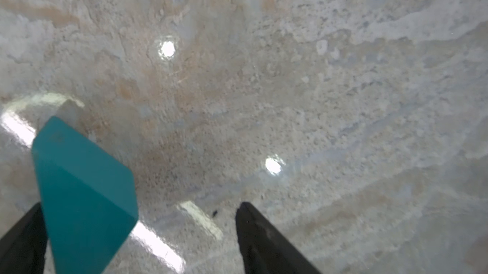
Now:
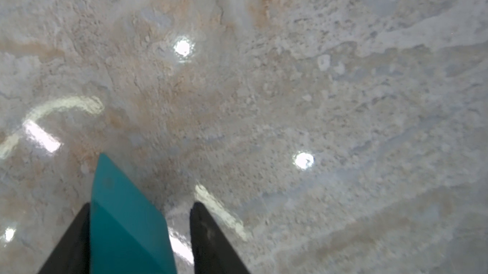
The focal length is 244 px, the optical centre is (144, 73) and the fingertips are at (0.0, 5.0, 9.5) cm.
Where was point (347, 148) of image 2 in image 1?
[337, 128]
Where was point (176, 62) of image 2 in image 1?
[187, 37]
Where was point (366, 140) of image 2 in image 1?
[354, 122]
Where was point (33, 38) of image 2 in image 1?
[48, 3]
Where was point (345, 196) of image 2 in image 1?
[333, 174]
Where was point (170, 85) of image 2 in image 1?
[180, 59]
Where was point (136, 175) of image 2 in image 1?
[142, 147]
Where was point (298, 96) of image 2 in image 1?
[297, 77]
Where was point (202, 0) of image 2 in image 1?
out of view
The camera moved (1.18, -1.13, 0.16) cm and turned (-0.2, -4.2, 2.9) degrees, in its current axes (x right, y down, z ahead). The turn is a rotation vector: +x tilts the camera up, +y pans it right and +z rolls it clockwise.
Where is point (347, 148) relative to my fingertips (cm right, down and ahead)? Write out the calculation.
In image 1: (337, 128)
Lens distortion: small
Corrected for the turn = (337, 128) rotated by (0.2, 4.2, -2.9) degrees = (371, 120)
Parallax in y = 120 - 148 = -28 px
Pixels from centre = 120 - 73 = 47 px
Depth = (focal length * move down - pixels from centre * move ahead) / parallax = (244 * (-1.13) - 47 * 0.16) / (-28) = (-275.72 - 7.52) / (-28) = -283.24 / (-28) = 10.1 cm
Right of the camera ~ 8.4 cm
Down from the camera ~ 2.9 cm
Offset = (right, down, depth) - fingertips = (8.4, 2.9, 10.1) - (0.0, 5.0, 9.5) = (8.4, -2.1, 0.6) cm
If I closed now, would that point be between the fingertips? no
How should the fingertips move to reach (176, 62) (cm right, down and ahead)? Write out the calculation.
In image 1: (187, 37)
Lens distortion: small
Corrected for the turn = (187, 37) rotated by (0.2, 4.2, -2.9) degrees = (204, 33)
Parallax in y = 33 - 62 = -29 px
Pixels from centre = 33 - 73 = -40 px
Depth = (focal length * move down - pixels from centre * move ahead) / parallax = (244 * (-1.13) - (-40) * 0.16) / (-29) = (-275.72 - (-6.4)) / (-29) = -269.32 / (-29) = 9.3 cm
Right of the camera = (x - centre x) * depth / focal length = (176 - 144) * 9.3 / 244 = 1.2 cm
Down from the camera = (y - centre y) * depth / focal length = (62 - 73) * 9.3 / 244 = -0.4 cm
Offset = (right, down, depth) - fingertips = (1.2, -0.4, 9.3) - (0.0, 5.0, 9.5) = (1.2, -5.4, -0.2) cm
If I closed now, would that point be between the fingertips? no
